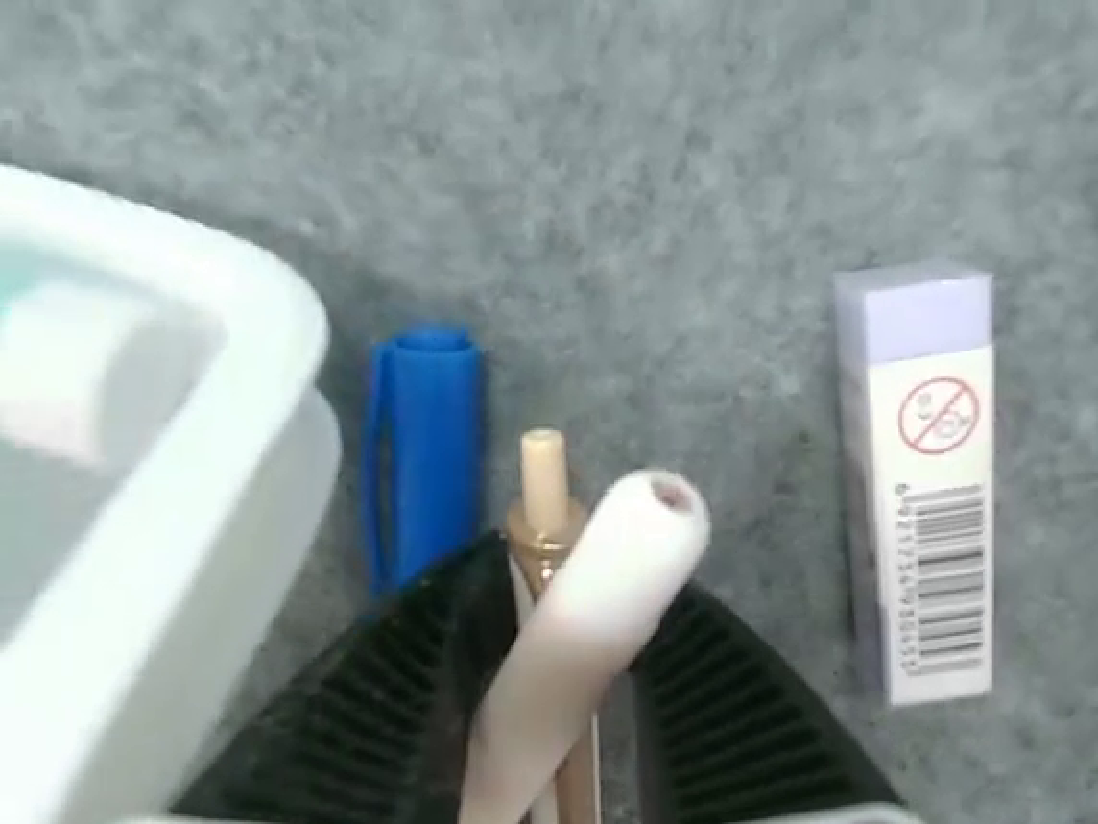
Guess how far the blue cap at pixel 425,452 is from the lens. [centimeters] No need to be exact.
about 12 cm

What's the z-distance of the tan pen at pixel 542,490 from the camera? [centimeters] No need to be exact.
about 12 cm

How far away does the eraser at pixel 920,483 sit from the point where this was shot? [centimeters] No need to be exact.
about 11 cm

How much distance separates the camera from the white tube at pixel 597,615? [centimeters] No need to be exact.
about 10 cm

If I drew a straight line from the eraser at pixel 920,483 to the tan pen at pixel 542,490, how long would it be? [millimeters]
about 49 mm

